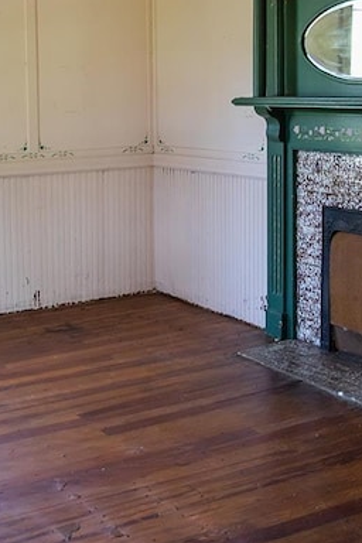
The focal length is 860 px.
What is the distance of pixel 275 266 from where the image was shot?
197 inches

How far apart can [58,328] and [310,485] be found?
240cm

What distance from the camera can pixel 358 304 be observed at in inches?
180

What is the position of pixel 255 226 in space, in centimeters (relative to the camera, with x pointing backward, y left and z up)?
(-521, -44, 28)

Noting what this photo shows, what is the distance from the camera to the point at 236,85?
5.17m

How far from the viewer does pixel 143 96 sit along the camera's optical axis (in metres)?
5.92

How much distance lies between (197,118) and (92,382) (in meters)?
2.03

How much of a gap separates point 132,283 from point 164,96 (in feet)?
4.38

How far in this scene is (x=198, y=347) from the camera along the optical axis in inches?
194

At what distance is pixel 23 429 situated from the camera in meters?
3.79

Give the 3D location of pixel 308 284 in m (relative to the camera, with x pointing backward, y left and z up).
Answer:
(-4.86, -0.70, -0.06)

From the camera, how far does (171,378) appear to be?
443 centimetres

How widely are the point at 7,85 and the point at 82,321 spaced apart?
158 cm

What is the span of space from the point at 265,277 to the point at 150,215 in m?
1.23

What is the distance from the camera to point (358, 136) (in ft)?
14.5

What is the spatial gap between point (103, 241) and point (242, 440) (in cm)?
255

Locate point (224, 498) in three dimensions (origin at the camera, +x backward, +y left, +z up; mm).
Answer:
(-3188, -148, -801)

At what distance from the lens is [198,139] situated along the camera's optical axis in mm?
5564
